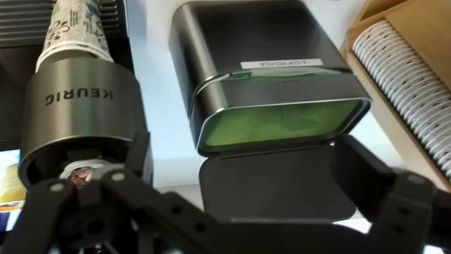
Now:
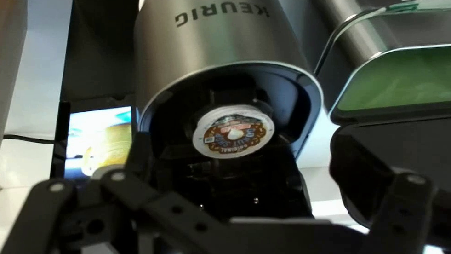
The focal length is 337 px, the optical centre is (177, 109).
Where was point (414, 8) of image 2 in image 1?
[249, 76]
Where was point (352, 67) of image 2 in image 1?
[205, 117]
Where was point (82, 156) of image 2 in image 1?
out of view
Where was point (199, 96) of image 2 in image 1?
[62, 153]
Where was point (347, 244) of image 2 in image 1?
on the gripper
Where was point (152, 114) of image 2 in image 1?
[28, 164]
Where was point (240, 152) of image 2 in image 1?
hidden
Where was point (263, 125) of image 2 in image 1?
hidden
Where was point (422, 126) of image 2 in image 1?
[269, 157]
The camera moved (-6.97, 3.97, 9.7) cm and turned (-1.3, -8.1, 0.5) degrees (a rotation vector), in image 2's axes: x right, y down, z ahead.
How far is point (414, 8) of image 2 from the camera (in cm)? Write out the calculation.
Same point in image 1: (249, 76)
Lens distortion: small
With the camera's turn undone = (249, 76) rotated by (1.3, 8.1, -0.5) degrees = (301, 66)
Disparity in x = 301 - 414 = -113 px
Pixels from centre = 301 - 177 = 124 px
Depth = (focal length * move right - pixels from centre * move ahead) / disparity = (337 * (-6.97) - 124 * 9.7) / (-113) = (-2348.89 - 1202.8) / (-113) = -3551.69 / (-113) = 31.4 cm
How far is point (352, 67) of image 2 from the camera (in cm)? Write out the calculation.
Same point in image 1: (205, 117)
Lens distortion: small
With the camera's turn undone = (205, 117) rotated by (1.3, 8.1, -0.5) degrees = (254, 109)
Disparity in x = 254 - 352 = -98 px
Pixels from centre = 254 - 177 = 77 px
Depth = (focal length * move right - pixels from centre * move ahead) / disparity = (337 * (-6.97) - 77 * 9.7) / (-98) = (-2348.89 - 746.9) / (-98) = -3095.79 / (-98) = 31.6 cm
